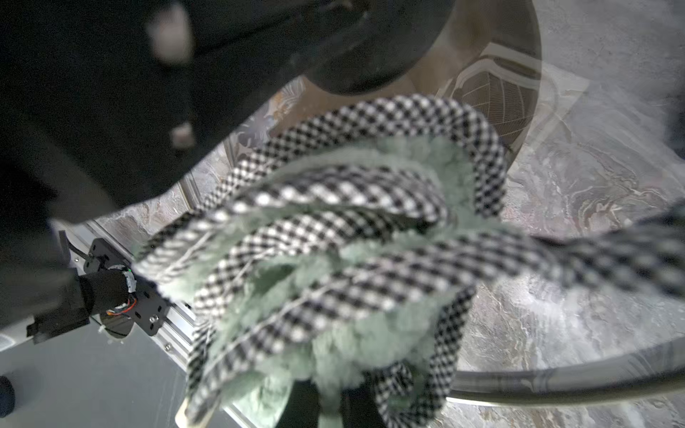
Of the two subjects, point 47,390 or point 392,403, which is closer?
point 392,403

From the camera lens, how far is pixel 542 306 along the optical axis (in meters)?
0.267

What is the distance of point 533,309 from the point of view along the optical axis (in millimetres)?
269

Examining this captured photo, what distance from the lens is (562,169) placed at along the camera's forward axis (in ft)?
0.867

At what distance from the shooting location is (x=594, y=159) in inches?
10.12

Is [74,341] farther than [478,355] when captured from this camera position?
Yes

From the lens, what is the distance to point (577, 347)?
259 millimetres

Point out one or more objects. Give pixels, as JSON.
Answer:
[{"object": "cloth", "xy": [334, 241]}]

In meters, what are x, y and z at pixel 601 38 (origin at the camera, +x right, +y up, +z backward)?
(0.289, 0.170, -0.256)

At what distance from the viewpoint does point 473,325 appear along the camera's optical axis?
285 mm

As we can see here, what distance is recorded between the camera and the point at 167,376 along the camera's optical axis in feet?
1.319

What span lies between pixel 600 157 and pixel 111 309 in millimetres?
702

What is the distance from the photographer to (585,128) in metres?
0.259

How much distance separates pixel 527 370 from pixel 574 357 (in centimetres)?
4.8

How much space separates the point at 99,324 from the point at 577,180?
0.739 m

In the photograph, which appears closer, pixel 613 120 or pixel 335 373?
pixel 335 373

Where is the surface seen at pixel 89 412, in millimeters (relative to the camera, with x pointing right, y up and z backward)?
(-452, -353, -446)
